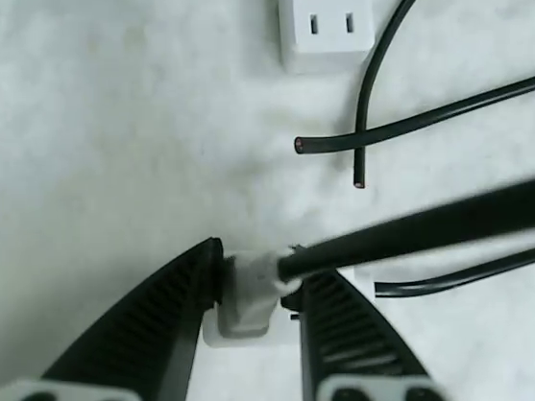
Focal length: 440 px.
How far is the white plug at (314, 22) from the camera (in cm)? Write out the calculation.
Real span ≈ 3.1 cm
Edge pixels: (281, 24), (372, 19)
Span in the image = sqrt((372 - 281)^2 + (24 - 19)^2) = 91 px
Depth = focal length * real span / span in the image = 440 * 3.1 / 91 = 15.0 cm
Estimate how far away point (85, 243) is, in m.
0.155
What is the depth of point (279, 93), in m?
0.157
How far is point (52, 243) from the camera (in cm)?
15.5
